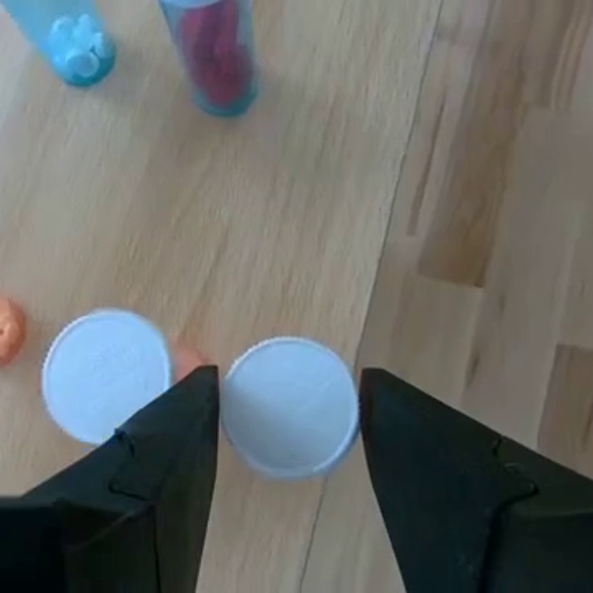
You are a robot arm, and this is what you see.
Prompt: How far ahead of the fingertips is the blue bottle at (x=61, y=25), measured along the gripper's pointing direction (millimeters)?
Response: approx. 83 millimetres

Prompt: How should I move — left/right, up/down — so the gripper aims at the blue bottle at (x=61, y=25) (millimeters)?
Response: left 68 millimetres and up 79 millimetres

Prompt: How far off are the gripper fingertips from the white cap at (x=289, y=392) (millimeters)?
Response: approx. 15 millimetres

